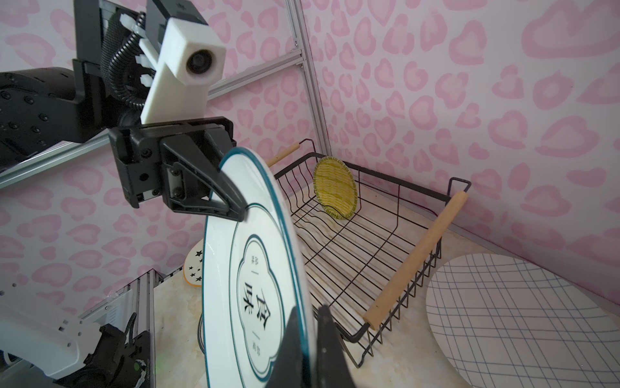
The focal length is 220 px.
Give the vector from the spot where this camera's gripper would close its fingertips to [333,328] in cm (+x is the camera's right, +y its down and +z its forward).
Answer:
(0.9, -0.8, -2.0)

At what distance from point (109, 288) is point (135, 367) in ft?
1.126

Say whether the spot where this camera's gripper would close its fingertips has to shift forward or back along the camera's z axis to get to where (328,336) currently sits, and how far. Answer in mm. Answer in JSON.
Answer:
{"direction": "back", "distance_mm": 22}

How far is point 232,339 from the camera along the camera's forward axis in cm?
17.6

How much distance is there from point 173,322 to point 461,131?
2.555 ft

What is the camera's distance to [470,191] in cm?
48.4

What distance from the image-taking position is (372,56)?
0.529 meters

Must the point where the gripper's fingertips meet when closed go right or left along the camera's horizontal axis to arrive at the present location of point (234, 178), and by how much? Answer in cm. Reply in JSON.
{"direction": "left", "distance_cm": 5.4}

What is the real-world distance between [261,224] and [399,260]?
1.493ft

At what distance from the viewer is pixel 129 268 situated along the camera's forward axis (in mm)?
674

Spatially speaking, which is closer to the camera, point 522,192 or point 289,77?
point 522,192

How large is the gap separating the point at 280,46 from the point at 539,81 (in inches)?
24.45

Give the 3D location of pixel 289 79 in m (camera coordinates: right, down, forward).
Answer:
(-0.065, -0.364, 0.730)

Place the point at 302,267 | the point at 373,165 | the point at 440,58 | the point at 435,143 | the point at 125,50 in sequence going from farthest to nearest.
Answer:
the point at 373,165 > the point at 435,143 > the point at 440,58 > the point at 125,50 > the point at 302,267

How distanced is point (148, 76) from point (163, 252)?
66.7 centimetres

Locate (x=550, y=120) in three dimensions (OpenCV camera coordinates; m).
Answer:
(0.368, -0.107, 0.330)

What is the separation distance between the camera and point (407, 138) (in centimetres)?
55.7

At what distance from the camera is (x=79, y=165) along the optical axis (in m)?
0.531

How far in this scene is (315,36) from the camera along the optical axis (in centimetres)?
65.0

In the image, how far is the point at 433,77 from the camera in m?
0.439

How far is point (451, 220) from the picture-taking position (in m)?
0.318

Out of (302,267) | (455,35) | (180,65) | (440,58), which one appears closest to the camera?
(302,267)

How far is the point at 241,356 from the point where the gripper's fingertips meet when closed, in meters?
0.104

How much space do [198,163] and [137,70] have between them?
11.7 cm

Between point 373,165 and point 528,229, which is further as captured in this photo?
point 373,165

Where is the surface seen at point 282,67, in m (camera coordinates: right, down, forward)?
(-0.082, -0.368, 0.668)
